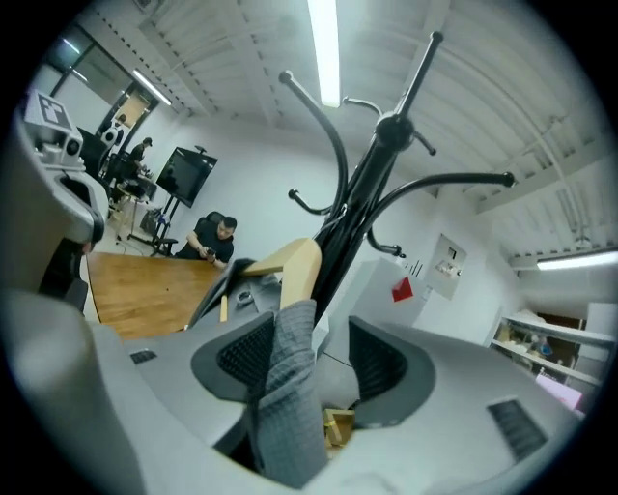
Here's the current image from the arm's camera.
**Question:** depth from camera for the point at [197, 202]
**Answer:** Maybe 72.7 inches.

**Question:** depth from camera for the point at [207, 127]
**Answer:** Maybe 81.1 inches.

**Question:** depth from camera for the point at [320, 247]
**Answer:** Maybe 7.1 inches.

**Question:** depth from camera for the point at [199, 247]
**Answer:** Maybe 48.1 inches.

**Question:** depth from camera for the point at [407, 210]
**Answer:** Maybe 59.3 inches.

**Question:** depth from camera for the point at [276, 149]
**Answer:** Maybe 70.7 inches.

